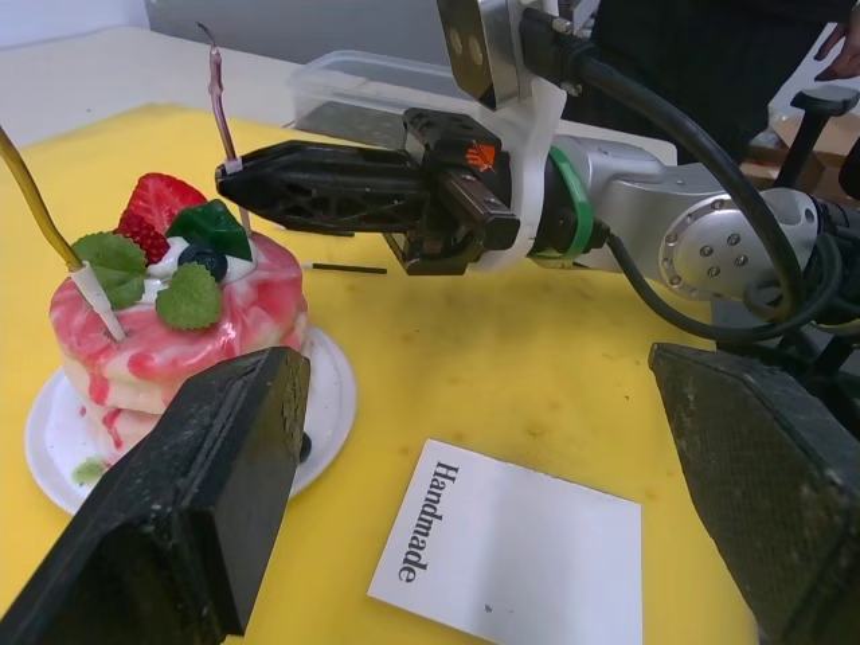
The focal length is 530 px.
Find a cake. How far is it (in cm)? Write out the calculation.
Location: (204, 294)
Edge pixels: (63, 359), (264, 236)
Size in the image = √((264 - 63)² + (359 - 236)²) = 236 px
Actual size ≈ 7.7 cm
Distance from the camera = focal length · actual size / size in the image = 530 · 7.7 / 236 = 17.3 cm
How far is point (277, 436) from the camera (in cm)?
8.0
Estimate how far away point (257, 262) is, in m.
0.187
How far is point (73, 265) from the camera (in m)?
0.141
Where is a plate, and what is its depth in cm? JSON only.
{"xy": [58, 444], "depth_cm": 18.7}
